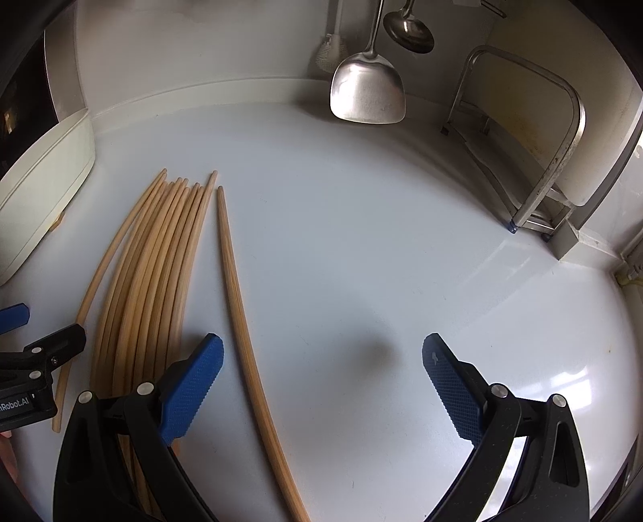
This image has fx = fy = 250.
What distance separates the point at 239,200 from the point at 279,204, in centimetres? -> Approximately 3.1 cm.
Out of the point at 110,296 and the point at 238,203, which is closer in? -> The point at 110,296.
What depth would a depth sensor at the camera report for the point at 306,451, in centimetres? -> Approximately 9.1 cm.
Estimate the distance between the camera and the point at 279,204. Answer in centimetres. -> Approximately 17.2 cm.
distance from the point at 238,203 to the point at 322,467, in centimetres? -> Approximately 17.4 cm.
